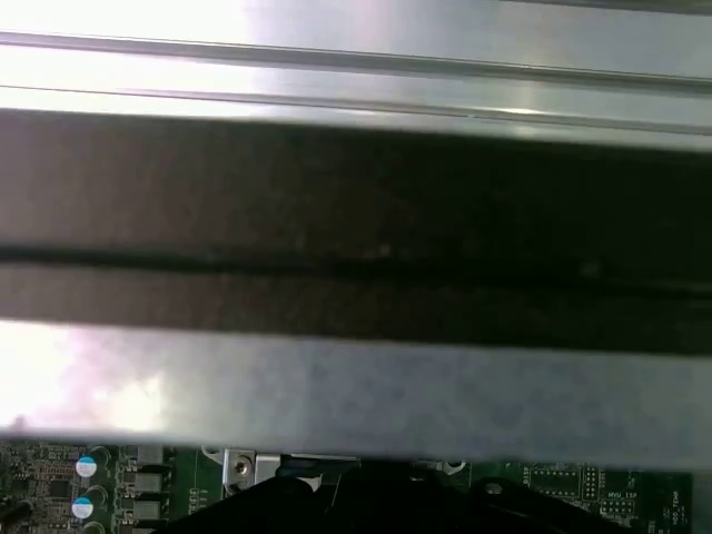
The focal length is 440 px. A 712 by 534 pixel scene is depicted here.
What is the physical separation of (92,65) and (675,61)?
262mm

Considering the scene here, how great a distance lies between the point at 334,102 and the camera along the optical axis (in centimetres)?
19.8

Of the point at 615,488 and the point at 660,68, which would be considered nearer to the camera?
the point at 615,488

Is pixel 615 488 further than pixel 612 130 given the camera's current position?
No

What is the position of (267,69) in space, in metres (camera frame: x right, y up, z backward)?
(-0.039, 0.091, -0.196)

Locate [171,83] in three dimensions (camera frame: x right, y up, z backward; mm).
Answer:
(-82, 85, -196)

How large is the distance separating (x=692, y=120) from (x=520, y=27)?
0.090 meters

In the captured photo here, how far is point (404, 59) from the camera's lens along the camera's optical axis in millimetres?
195

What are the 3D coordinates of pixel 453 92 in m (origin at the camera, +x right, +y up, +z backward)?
(0.044, 0.081, -0.197)

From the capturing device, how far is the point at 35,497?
0.171 m

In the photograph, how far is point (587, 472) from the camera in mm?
175

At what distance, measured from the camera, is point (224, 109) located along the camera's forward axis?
19.7 centimetres

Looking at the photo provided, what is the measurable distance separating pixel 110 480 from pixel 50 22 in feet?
0.650

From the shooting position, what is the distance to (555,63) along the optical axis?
0.196 meters

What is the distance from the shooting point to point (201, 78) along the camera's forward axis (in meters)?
0.196

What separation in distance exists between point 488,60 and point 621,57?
6.0 centimetres

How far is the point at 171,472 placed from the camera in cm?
17.1

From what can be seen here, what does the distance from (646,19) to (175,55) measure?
0.697ft

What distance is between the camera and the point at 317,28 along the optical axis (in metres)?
0.195
